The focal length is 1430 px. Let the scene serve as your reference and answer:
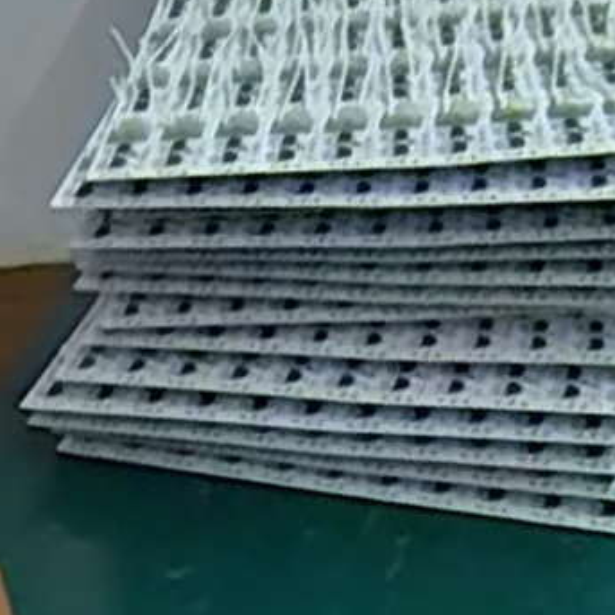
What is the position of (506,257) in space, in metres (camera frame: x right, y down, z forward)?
(0.063, -0.016, 0.452)

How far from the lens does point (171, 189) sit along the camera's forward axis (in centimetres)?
45.0

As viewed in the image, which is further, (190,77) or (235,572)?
(190,77)

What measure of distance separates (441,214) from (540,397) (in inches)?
2.60

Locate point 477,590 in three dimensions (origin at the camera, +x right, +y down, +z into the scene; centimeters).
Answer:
(5.1, 8.5, 43.4)

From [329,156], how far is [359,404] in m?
0.080

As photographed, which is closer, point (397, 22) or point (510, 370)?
point (510, 370)

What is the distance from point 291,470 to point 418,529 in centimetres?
4.7

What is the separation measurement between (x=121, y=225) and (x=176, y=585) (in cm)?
11.5

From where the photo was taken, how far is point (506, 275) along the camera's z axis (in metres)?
0.456

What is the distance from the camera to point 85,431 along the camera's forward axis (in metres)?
0.488

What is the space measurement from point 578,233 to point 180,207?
0.125 m

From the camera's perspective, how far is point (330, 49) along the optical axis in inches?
20.56

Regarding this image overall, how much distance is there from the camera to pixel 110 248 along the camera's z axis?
1.526 feet

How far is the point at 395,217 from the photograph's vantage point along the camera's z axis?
1.478 ft

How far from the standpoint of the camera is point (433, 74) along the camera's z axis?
1.631 ft

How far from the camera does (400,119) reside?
0.469 meters

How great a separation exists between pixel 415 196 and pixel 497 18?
0.389 feet

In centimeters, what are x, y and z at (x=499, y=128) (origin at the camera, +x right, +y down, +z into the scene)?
(6.1, -5.7, 45.2)

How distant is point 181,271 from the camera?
47.0 cm
